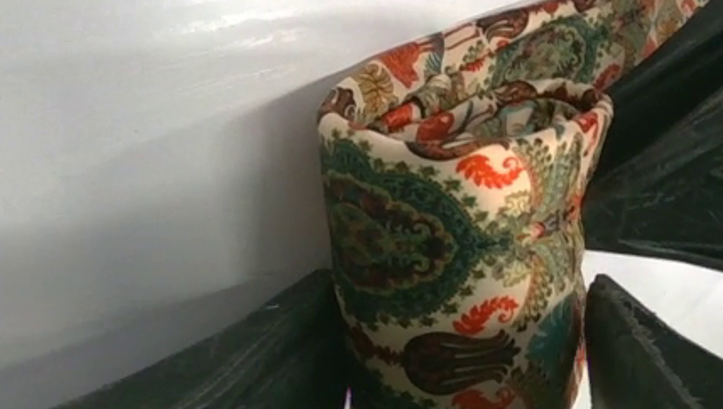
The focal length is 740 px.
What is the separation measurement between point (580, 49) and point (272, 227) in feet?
0.315

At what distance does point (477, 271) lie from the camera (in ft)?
0.365

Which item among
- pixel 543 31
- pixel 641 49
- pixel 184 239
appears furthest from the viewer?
pixel 641 49

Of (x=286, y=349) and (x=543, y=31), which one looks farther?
(x=543, y=31)

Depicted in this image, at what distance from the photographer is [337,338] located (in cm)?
14.2

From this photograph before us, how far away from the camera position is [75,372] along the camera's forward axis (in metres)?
0.121

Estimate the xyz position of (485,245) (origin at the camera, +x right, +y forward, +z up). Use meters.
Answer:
(0.019, 0.109, -0.006)

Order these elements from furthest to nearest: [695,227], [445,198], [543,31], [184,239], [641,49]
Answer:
1. [641,49]
2. [543,31]
3. [695,227]
4. [184,239]
5. [445,198]

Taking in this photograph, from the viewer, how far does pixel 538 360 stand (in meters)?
0.123

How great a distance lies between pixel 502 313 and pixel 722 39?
0.101m

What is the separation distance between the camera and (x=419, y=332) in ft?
0.389

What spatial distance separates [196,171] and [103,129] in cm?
1.7

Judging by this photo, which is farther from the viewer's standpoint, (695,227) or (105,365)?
(695,227)

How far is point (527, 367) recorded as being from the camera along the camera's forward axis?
0.122 m

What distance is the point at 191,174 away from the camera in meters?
0.129

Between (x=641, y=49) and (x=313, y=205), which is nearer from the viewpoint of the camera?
(x=313, y=205)

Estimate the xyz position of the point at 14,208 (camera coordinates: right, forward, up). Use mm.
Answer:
(-47, 111, -1)

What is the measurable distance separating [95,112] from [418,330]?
59 mm

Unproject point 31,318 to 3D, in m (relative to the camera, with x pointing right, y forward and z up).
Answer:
(-0.047, 0.116, -0.017)

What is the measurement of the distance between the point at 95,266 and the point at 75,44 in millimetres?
33

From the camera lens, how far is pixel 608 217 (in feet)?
0.494

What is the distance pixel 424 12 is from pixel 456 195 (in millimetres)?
66

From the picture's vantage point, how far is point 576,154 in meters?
0.115
